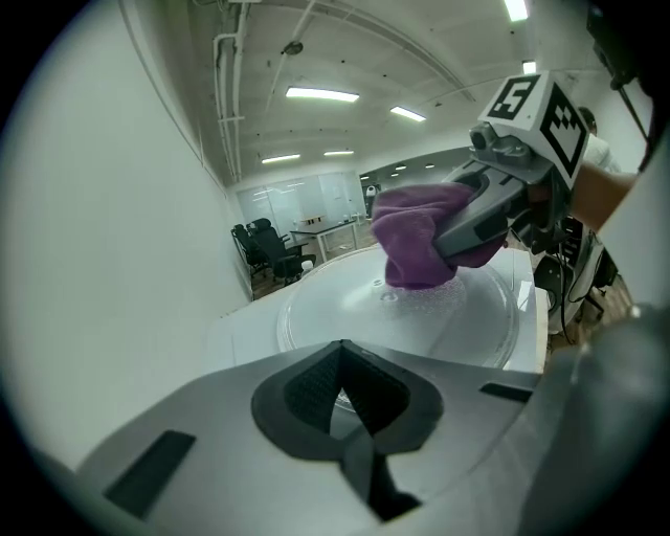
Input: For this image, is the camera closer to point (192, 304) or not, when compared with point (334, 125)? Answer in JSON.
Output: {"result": true}
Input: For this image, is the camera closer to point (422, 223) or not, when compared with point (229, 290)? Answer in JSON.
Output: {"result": true}
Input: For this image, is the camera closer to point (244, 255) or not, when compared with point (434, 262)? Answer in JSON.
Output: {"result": false}
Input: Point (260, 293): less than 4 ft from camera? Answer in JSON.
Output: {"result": false}
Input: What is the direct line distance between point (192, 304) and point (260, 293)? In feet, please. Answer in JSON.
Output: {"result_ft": 6.8}
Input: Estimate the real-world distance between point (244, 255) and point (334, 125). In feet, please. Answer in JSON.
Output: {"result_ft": 15.6}
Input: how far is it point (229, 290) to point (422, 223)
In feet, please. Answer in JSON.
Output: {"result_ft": 5.3}
